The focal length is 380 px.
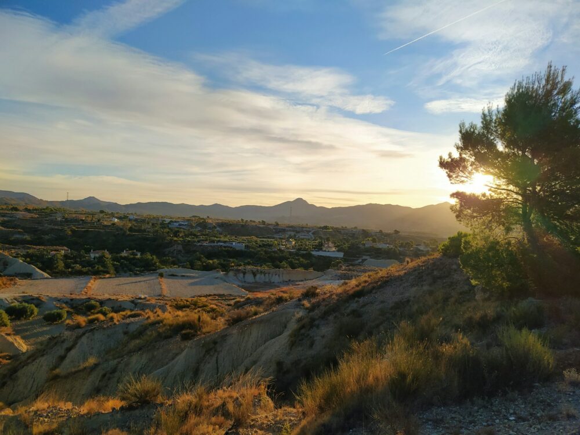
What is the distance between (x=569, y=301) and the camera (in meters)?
10.4

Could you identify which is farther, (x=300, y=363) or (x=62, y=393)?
(x=62, y=393)

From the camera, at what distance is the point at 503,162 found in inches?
547

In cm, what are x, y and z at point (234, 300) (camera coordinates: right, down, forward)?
(-555, 833, 3775)

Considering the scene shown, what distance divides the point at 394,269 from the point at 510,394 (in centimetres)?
1816

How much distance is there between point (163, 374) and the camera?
1611cm

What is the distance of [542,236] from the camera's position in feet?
43.6

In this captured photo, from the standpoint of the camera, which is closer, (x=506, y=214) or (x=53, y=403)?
(x=53, y=403)

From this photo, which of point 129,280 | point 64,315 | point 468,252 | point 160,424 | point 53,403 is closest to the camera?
point 160,424

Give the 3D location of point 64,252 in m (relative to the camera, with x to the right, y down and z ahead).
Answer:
(-40.56, 6.32, 67.88)

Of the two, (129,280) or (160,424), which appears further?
(129,280)

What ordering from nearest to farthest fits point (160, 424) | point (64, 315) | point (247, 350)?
point (160, 424) → point (247, 350) → point (64, 315)

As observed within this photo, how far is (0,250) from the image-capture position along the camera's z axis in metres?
64.9

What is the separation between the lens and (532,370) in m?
6.17

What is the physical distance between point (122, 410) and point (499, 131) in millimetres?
15142

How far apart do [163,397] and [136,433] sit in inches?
97.0

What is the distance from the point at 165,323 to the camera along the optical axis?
2142 cm

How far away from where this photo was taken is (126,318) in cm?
2616

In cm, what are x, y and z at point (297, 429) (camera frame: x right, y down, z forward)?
(12, 314, 558)

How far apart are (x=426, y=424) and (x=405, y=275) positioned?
15.0 m

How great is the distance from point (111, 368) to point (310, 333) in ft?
34.7

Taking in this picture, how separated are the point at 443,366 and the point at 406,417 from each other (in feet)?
4.80

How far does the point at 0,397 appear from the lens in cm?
1945
